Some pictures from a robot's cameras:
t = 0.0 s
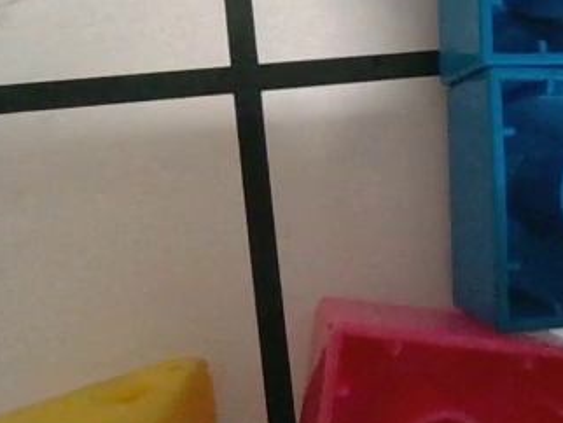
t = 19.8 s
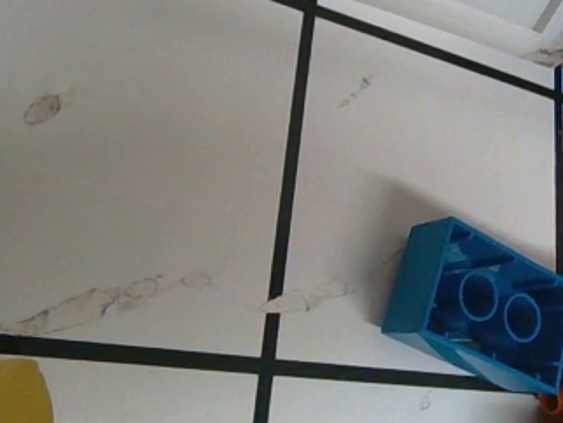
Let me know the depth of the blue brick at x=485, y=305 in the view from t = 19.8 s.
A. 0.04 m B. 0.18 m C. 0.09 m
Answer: B.
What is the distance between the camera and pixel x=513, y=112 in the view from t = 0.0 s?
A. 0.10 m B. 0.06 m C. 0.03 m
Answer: A.
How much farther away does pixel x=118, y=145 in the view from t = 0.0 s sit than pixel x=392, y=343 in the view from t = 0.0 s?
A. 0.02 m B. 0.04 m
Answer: A.
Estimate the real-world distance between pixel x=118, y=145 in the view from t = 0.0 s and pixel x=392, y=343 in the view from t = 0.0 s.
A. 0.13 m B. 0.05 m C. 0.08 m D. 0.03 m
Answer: B.
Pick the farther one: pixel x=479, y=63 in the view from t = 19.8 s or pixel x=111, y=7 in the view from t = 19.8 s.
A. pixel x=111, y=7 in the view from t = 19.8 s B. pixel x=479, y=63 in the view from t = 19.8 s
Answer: B.
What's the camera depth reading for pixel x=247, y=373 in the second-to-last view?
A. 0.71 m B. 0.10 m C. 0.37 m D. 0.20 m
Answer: B.
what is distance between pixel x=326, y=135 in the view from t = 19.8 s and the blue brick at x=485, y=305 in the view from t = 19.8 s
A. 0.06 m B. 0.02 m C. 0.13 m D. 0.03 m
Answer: A.
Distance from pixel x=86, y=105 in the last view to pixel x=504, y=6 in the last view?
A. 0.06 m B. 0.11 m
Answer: B.
